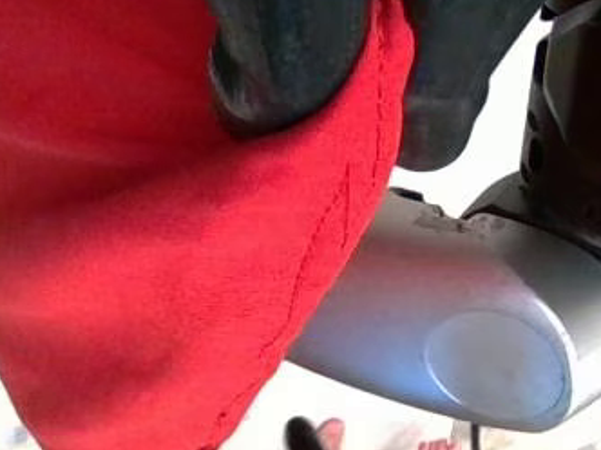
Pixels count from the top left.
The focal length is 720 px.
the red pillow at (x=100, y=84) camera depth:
10.0 cm
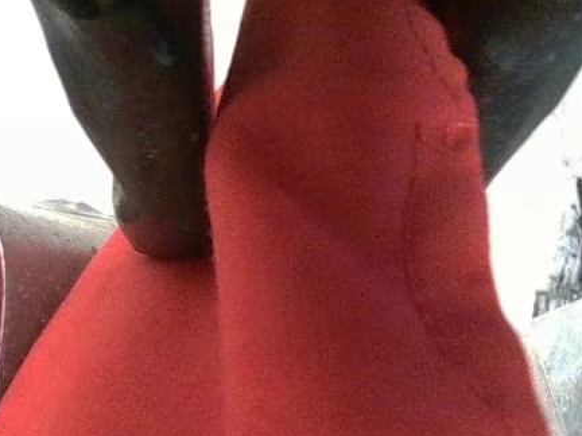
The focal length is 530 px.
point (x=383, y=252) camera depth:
6.2 cm
